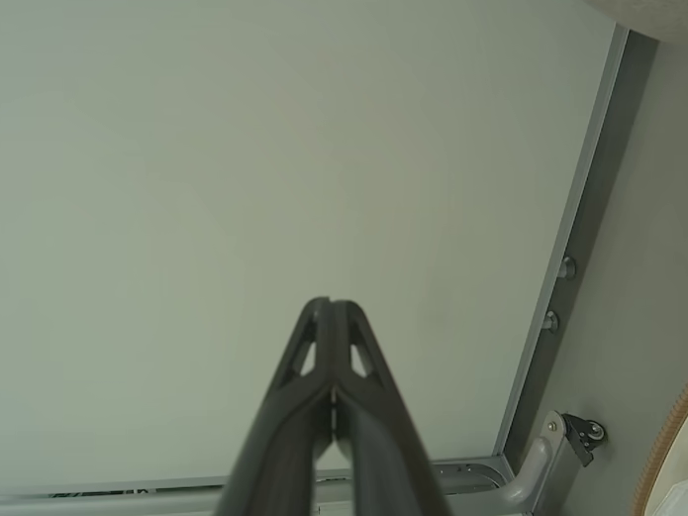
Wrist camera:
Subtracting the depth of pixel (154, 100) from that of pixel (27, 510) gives 18.1 cm.
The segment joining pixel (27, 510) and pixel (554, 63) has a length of 102.2 cm.
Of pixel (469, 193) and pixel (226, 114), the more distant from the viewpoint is pixel (469, 193).
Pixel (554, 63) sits 60.6 cm from the camera.
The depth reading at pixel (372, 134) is 61.8 cm.
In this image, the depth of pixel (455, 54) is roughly 58.7 cm.
